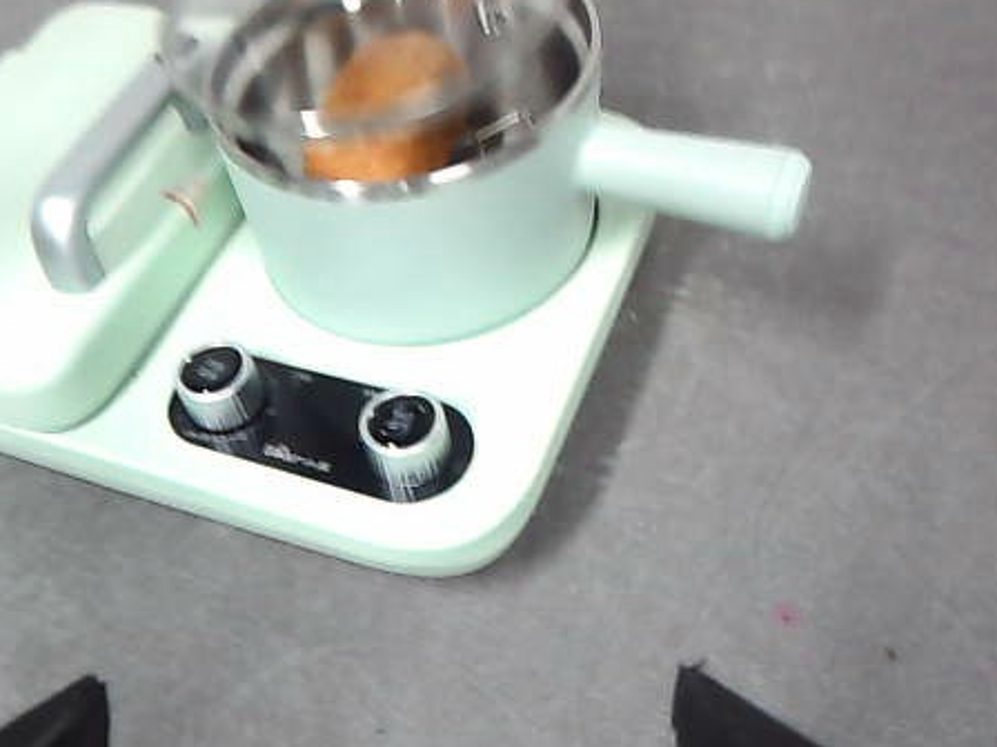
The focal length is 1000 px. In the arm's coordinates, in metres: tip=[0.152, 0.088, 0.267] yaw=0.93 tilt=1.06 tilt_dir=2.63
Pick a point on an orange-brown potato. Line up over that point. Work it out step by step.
Orange-brown potato: pixel (381, 90)
Going straight down, the gripper lands: below the image
Error right in the image ~ -0.026 m
Error up in the image ~ 0.301 m
Image right, in the arm's axes = (cos(yaw), sin(yaw)) = (cos(0.93), sin(0.93)) = (0.598, 0.802)
Image up, in the arm's axes = (-sin(yaw), cos(yaw)) = (-0.802, 0.598)
Move = error right * image right + error up * image up = -0.026 * (0.598, 0.802) + 0.301 * (-0.802, 0.598) = (-0.257, 0.159) m
New position = tip + move = (0.152, 0.088) + (-0.257, 0.159) = (-0.105, 0.247) m
Length of the move = sqrt((-0.257)**2 + 0.159**2) = 0.302 m
Already lined up (within 0.02 m)? 0.302 >= 0.02, so no
